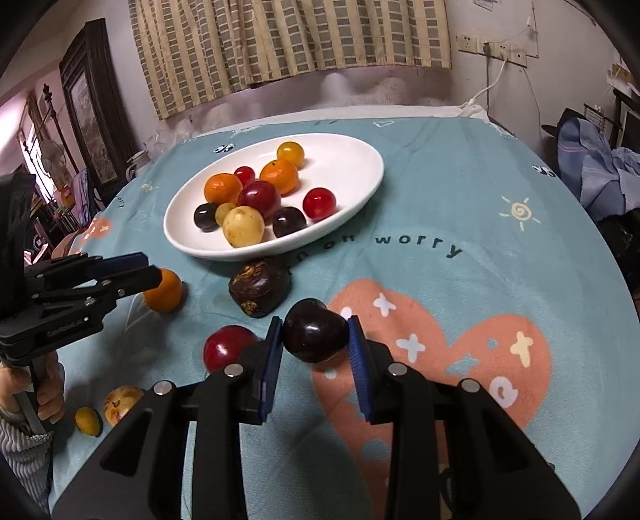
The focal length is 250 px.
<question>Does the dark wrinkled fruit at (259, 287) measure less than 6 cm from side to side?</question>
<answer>yes</answer>
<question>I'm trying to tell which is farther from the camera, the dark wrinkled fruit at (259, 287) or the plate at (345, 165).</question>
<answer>plate</answer>
